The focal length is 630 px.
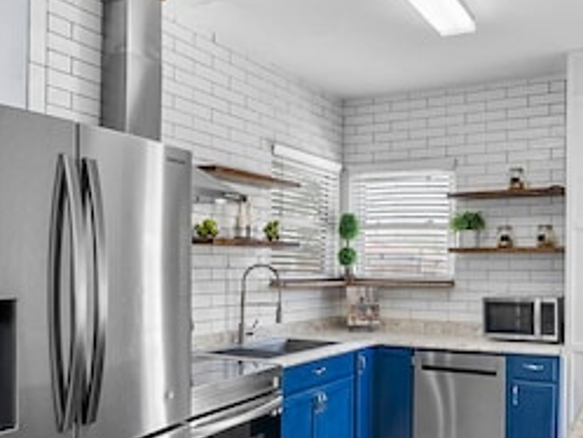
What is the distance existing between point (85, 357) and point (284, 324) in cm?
267

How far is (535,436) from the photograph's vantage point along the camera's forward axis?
11.8 feet

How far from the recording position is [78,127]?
1.89m

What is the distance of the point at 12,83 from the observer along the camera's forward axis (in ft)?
9.22

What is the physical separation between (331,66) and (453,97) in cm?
101

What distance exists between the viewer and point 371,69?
444 centimetres

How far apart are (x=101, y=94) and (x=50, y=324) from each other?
5.53 feet

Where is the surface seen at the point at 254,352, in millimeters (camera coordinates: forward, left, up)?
(3758, 198, -796)

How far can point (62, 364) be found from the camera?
1779 mm

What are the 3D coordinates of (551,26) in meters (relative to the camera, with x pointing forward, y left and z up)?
(3.50, -1.50, 1.09)

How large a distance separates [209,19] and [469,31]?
146 centimetres

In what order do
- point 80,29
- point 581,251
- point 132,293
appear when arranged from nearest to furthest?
1. point 132,293
2. point 80,29
3. point 581,251

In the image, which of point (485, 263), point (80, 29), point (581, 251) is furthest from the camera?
point (485, 263)

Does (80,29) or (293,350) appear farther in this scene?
(293,350)

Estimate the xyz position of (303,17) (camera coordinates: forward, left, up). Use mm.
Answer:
(3601, -93, 1104)

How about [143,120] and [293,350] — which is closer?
[143,120]

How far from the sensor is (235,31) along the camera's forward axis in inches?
153

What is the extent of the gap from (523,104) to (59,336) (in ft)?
12.2

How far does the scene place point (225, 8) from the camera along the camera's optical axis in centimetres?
356

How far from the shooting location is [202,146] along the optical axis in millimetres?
3859

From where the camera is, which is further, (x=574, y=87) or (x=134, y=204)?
(x=574, y=87)

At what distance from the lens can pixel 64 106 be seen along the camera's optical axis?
9.86 feet

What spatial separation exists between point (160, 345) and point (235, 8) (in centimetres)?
213
